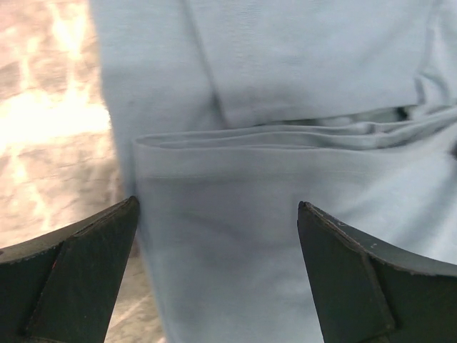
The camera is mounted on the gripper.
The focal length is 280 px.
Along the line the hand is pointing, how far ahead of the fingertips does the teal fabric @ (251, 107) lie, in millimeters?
47 millimeters.
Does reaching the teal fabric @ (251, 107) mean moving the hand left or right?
Right.
